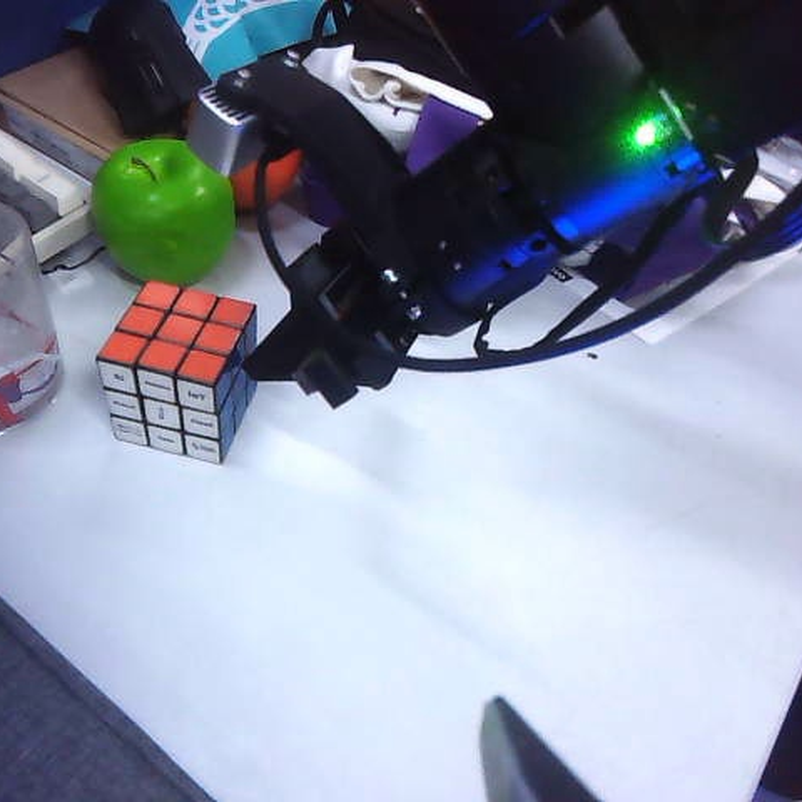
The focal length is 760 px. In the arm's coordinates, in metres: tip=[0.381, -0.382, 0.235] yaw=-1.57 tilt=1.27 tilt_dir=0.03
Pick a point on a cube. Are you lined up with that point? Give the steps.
Cube: at (177, 388)
Where the gripper would land, going straight down: below the image
Gap right in the image: about -0.056 m
Gap up in the image: about 0.199 m
Image right, in the arm's axes = (cos(yaw), sin(yaw)) = (cos(-1.57), sin(-1.57)) = (0.001, -1.000)
Image up, in the arm's axes = (-sin(yaw), cos(yaw)) = (1.000, 0.001)
Move = gap right * image right + gap up * image up = -0.056 * (0.001, -1.000) + 0.199 * (1.000, 0.001) = (0.199, 0.056) m
Goal = tip + move = (0.381, -0.382) + (0.199, 0.056) = (0.580, -0.326) m
Distance to move = sqrt(0.199^2 + 0.056^2) = 0.207 m
Lined up (within 0.02 m)? 0.207 >= 0.02, so no
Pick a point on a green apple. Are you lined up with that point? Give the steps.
Green apple: at (162, 209)
Where the gripper would land, going straight down: below the image
Gap right in the image: about -0.077 m
Gap up in the image: about 0.321 m
Image right, in the arm's axes = (cos(yaw), sin(yaw)) = (cos(-1.57), sin(-1.57)) = (0.001, -1.000)
Image up, in the arm's axes = (-sin(yaw), cos(yaw)) = (1.000, 0.001)
Move = gap right * image right + gap up * image up = -0.077 * (0.001, -1.000) + 0.321 * (1.000, 0.001) = (0.321, 0.077) m
Goal = tip + move = (0.381, -0.382) + (0.321, 0.077) = (0.702, -0.305) m
Distance to move = sqrt(0.321^2 + 0.077^2) = 0.330 m
Lined up (within 0.02 m)? 0.330 >= 0.02, so no
